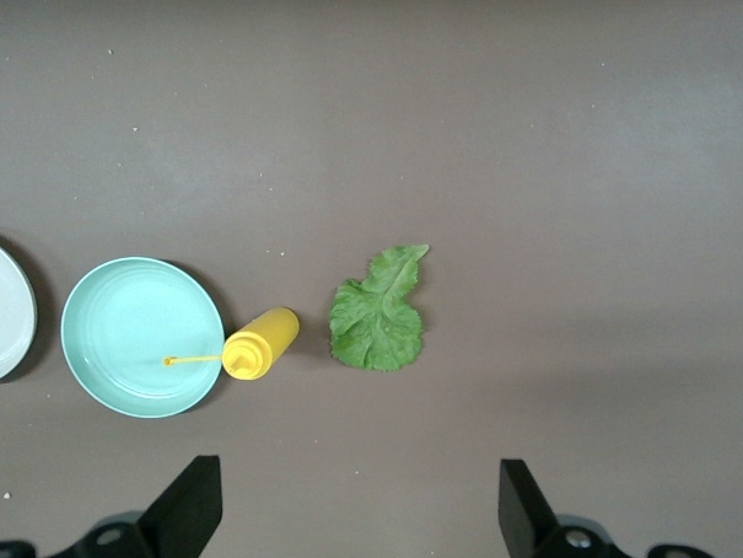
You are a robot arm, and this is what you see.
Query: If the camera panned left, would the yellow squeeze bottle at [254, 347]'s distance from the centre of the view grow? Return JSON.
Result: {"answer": "no"}
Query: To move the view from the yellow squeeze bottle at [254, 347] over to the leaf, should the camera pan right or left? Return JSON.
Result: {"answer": "right"}
